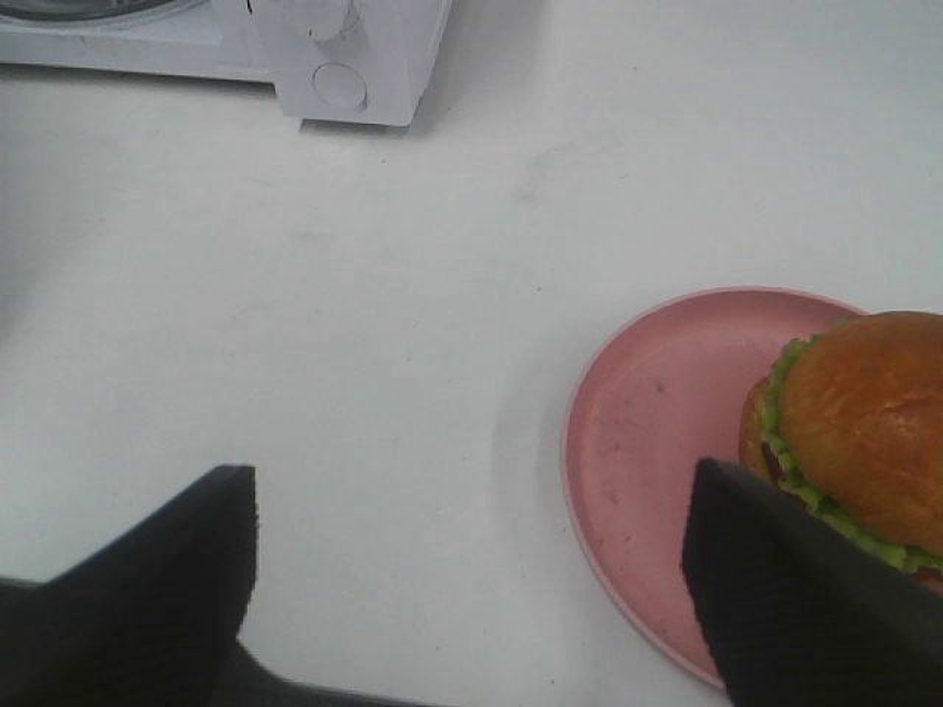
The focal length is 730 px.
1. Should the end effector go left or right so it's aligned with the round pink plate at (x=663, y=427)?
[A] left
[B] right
[B] right
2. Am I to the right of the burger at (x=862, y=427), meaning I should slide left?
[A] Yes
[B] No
[B] No
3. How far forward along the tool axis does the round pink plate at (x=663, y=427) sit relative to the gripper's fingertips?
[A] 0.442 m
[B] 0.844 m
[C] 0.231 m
[C] 0.231 m
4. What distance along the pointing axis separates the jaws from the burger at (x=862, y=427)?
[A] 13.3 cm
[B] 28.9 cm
[A] 13.3 cm
